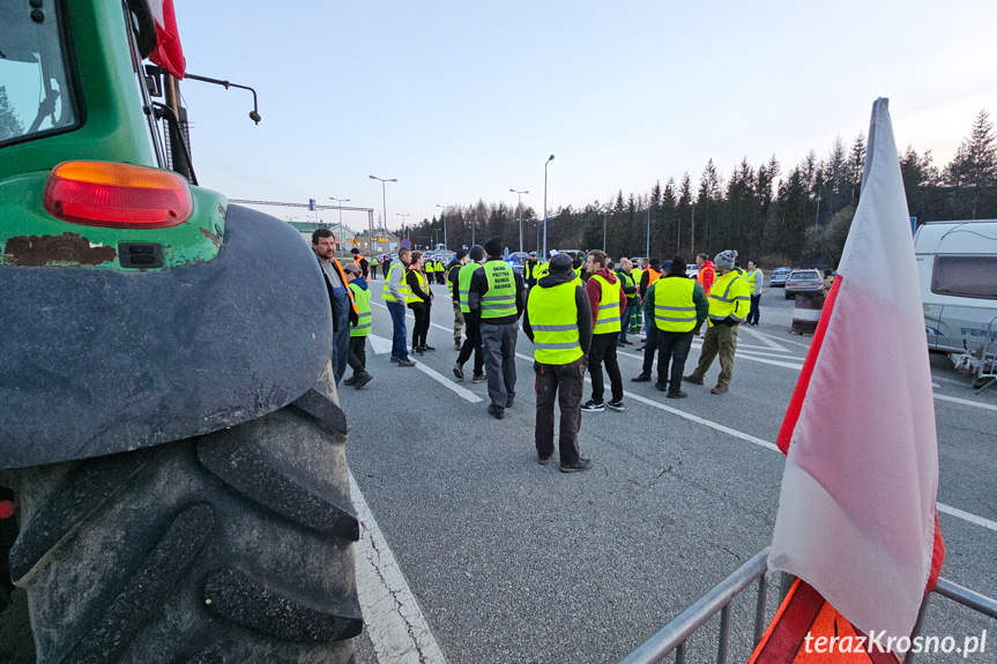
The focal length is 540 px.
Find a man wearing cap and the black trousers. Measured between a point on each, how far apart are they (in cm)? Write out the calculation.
Man wearing cap: at (558, 360), depth ≈ 444.2 cm
Black trousers: at (567, 402), depth ≈ 447.4 cm
Gap across the image ≈ 35.7 cm
Depth gap = 447.4 − 444.2 = 3.2 cm
Straight-line distance = √(gap across the image² + depth gap²) = √(35.7² + 3.2²) = 35.8 cm
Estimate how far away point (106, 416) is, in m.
1.460
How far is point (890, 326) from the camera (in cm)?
187.5
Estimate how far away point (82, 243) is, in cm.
154.6
